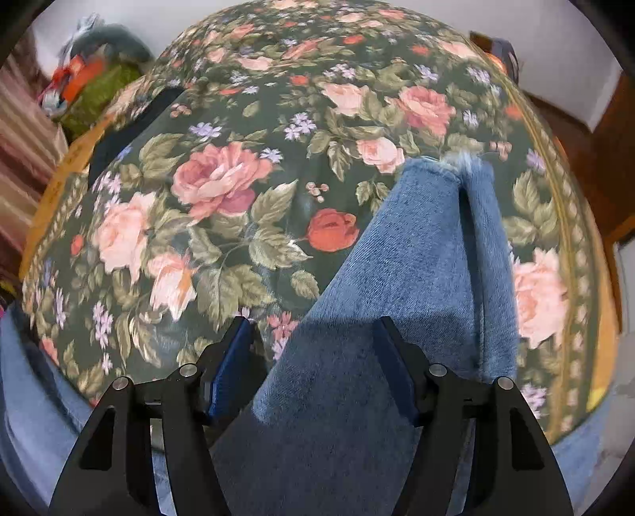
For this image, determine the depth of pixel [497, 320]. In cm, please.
9.2 centimeters

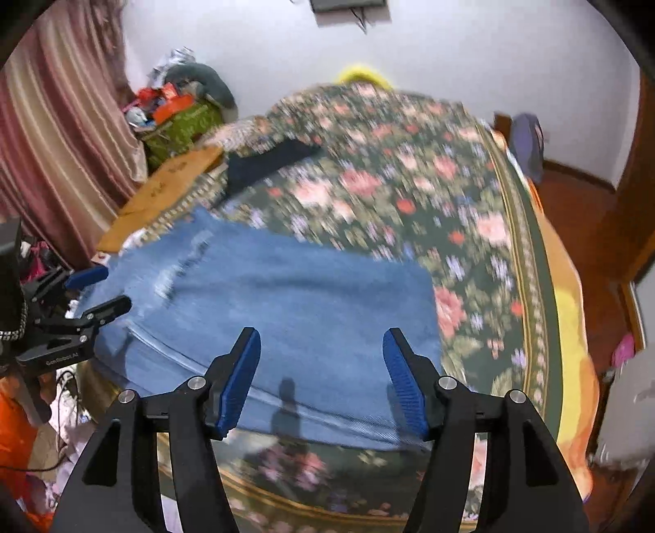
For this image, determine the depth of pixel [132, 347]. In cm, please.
18.5 centimeters

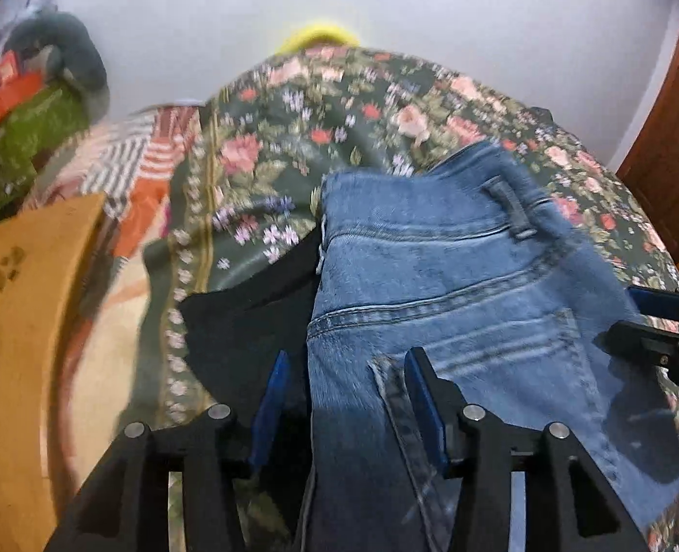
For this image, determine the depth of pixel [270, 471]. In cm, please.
12.8 centimeters

